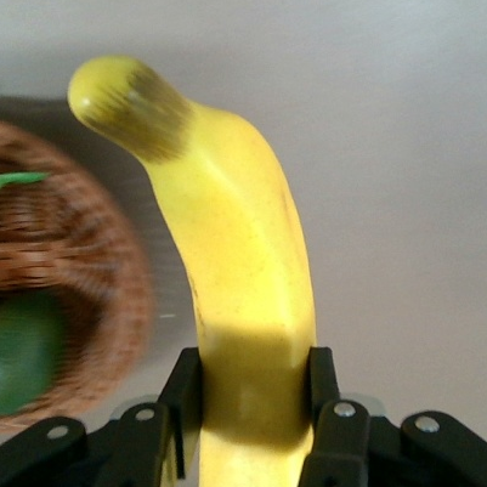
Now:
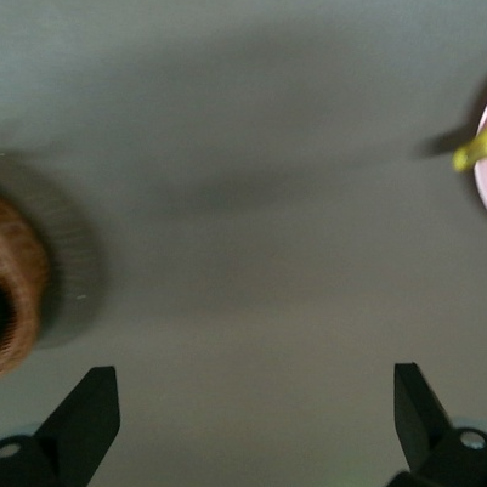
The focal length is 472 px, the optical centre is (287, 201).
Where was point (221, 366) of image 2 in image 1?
hidden
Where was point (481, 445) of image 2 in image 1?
on the gripper
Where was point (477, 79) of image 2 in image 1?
out of view
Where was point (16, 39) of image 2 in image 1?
out of view
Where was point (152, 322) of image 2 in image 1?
hidden
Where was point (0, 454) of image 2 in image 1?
on the gripper
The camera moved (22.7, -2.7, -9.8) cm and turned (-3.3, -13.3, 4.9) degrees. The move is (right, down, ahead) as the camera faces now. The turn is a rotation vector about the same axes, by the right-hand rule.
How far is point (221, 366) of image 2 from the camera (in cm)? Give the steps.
In image 1: hidden, so can't triangulate
Estimated depth ≈ 53.6 cm
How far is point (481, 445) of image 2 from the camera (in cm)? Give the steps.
In image 1: it moves with the camera, so can't triangulate
Estimated depth ≈ 10.1 cm
